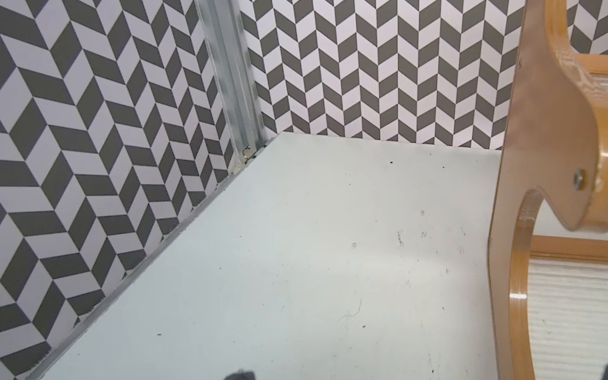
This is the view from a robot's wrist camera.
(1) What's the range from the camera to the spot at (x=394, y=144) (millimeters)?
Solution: The camera is 450 millimeters from the spot at (x=394, y=144).
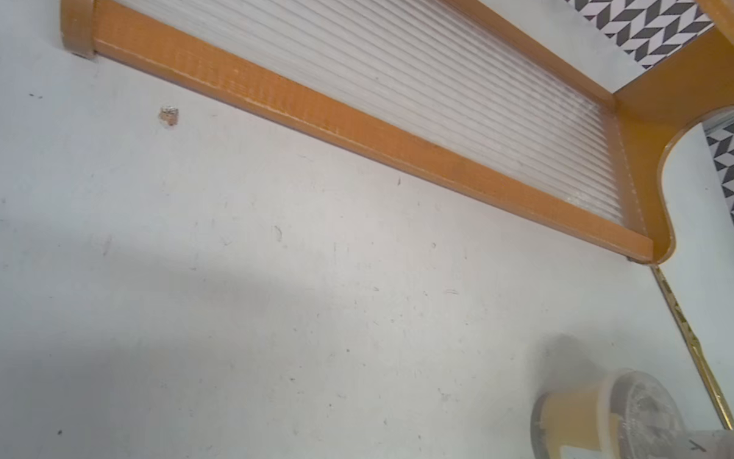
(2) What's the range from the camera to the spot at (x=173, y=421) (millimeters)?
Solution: The camera is 162 millimeters from the spot at (x=173, y=421).
